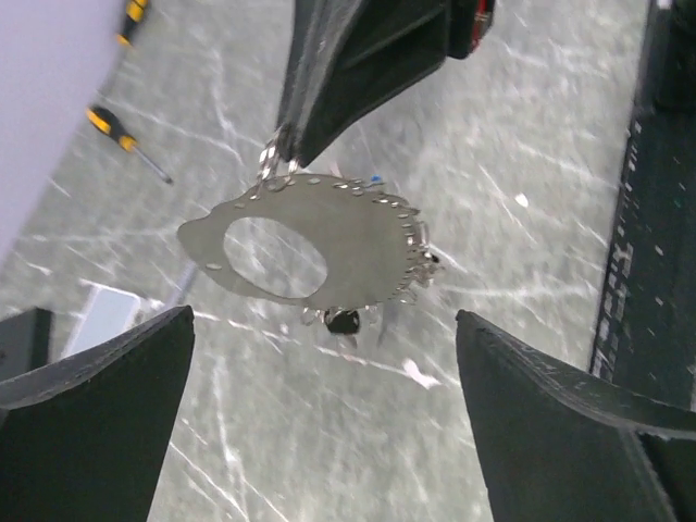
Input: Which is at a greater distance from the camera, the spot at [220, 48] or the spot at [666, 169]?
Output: The spot at [220, 48].
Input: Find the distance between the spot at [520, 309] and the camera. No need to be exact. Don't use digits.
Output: Three hundred seventy-eight millimetres.
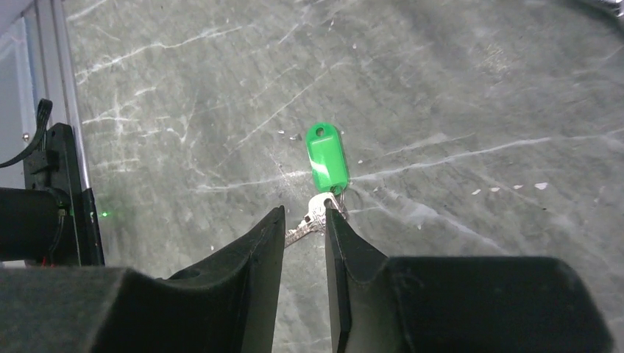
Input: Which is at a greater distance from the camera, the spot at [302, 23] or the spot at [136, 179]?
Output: The spot at [136, 179].
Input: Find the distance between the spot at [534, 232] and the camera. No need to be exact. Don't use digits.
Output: One hundred fifty-seven millimetres.
